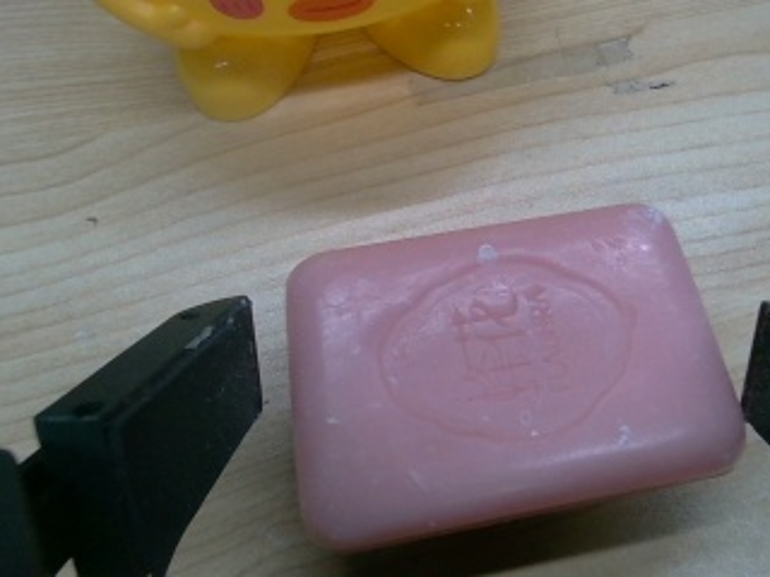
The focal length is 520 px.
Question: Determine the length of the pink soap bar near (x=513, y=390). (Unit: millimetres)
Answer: approximately 75 millimetres

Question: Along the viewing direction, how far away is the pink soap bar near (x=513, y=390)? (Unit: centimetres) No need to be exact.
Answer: approximately 9 centimetres

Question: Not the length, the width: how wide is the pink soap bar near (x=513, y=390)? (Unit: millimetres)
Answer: approximately 50 millimetres

